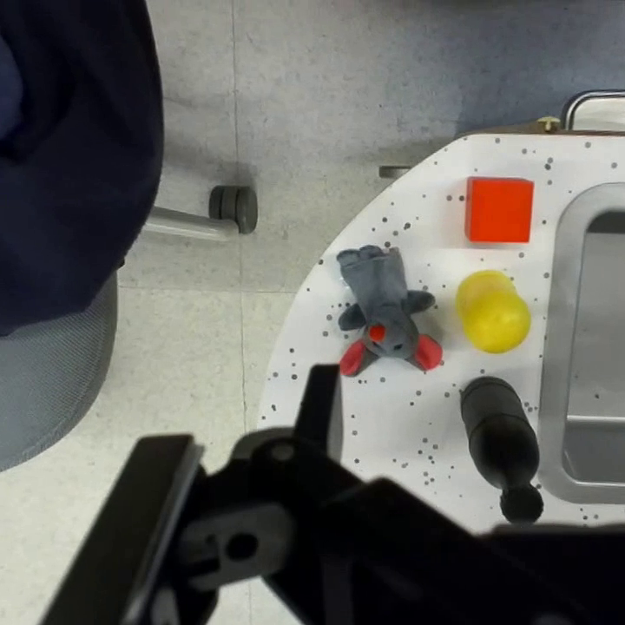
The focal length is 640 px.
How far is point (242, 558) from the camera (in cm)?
11.4
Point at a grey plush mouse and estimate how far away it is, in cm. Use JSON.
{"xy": [385, 305], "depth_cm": 31.5}
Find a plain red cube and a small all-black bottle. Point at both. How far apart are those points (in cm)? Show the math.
Plain red cube: at (499, 210), depth ≈ 30.2 cm
Small all-black bottle: at (501, 437), depth ≈ 28.6 cm
Offset across the image ≈ 10.5 cm
Depth offset = 30.2 − 28.6 = 1.6 cm
Distance = √(offset across the image² + depth offset²) = √(10.5² + 1.6²) = 10.6 cm
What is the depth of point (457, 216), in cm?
33.0
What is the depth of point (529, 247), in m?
0.334
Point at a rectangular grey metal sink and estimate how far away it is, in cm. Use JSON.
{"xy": [569, 286], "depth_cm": 33.7}
